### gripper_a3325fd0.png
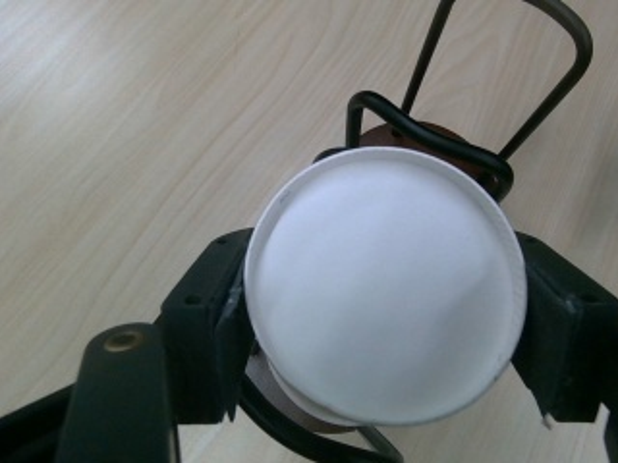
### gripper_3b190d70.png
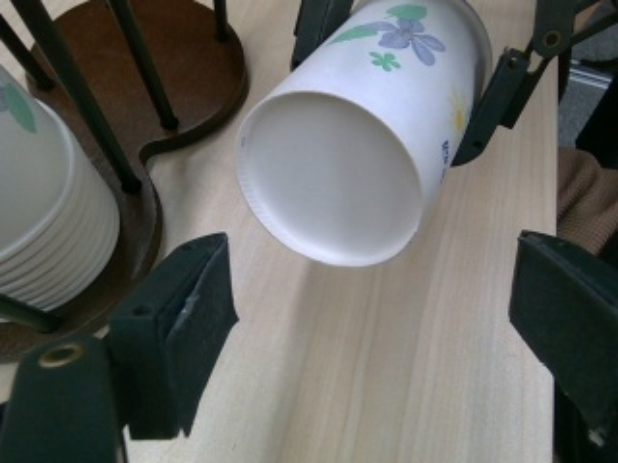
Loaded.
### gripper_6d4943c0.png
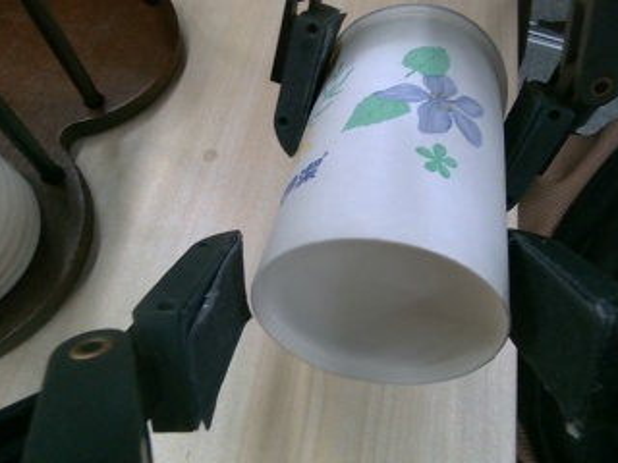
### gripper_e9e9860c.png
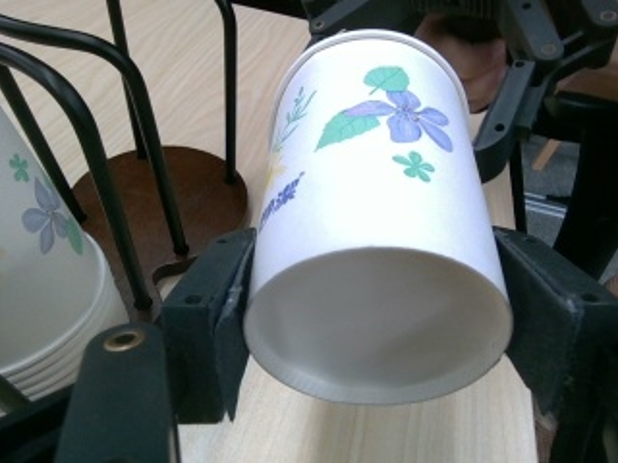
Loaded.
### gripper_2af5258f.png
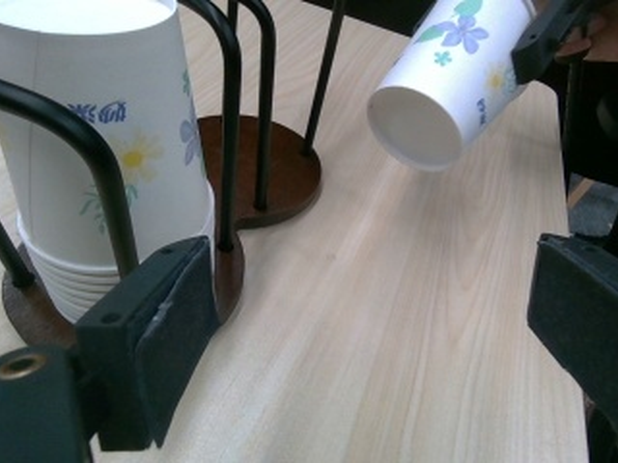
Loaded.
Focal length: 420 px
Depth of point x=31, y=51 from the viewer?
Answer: 10.5 cm
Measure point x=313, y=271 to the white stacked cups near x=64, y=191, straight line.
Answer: 13.7 cm
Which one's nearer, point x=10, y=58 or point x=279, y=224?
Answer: point x=10, y=58
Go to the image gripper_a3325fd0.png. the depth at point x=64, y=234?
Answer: 26.8 cm
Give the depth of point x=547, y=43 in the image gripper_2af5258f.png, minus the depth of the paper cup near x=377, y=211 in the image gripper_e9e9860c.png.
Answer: 13.1 cm
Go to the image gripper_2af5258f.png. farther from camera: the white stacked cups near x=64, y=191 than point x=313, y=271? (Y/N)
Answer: N
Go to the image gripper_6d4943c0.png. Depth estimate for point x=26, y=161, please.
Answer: 16.8 cm
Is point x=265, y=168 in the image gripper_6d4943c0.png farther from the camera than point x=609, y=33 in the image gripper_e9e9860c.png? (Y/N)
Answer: Y
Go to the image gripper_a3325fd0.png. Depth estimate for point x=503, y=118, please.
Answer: 29.6 cm
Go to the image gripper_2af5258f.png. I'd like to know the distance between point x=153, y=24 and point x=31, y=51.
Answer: 3.0 cm
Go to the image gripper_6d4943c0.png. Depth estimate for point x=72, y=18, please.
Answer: 19.8 cm
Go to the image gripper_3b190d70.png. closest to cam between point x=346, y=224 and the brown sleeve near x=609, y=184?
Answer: point x=346, y=224
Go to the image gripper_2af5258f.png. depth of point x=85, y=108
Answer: 11.5 cm
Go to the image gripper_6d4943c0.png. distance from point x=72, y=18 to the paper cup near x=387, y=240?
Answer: 20.6 cm
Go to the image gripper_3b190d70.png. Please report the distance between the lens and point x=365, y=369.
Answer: 17.3 cm
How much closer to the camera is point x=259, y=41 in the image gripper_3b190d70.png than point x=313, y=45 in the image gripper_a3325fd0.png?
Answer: 6.9 cm
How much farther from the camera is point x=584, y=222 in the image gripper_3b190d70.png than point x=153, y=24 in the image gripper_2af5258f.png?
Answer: 15.8 cm
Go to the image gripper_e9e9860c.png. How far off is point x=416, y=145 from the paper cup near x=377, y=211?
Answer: 2.0 cm
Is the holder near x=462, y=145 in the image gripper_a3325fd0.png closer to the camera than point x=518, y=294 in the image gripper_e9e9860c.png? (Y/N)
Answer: N
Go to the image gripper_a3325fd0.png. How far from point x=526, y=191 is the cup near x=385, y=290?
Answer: 24.1 cm
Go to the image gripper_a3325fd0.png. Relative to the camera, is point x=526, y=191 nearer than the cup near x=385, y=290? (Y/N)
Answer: N
